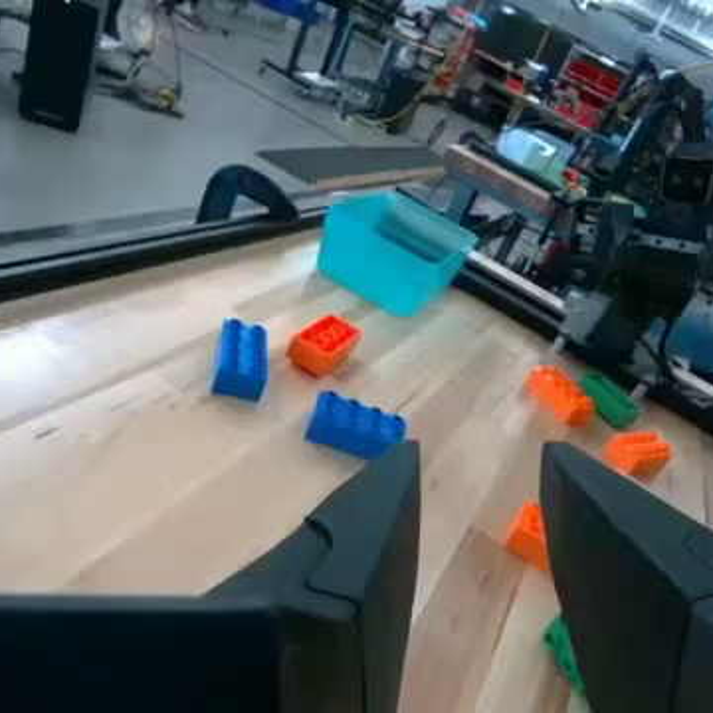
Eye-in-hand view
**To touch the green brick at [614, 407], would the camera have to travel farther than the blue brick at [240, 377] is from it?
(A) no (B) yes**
B

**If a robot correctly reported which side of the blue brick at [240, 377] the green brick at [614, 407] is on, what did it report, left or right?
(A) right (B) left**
A

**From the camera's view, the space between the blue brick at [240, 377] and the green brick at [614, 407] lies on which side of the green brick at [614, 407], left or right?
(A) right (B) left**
B

